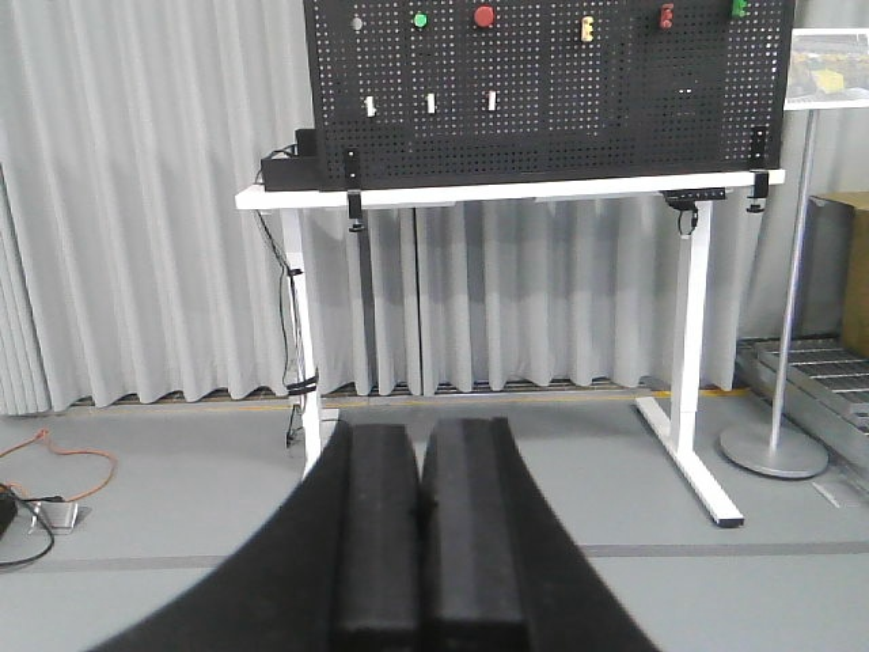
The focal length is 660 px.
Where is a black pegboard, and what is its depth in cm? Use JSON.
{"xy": [646, 98], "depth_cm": 140.1}
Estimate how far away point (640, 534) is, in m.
1.588
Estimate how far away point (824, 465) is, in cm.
179.9
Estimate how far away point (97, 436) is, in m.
2.160
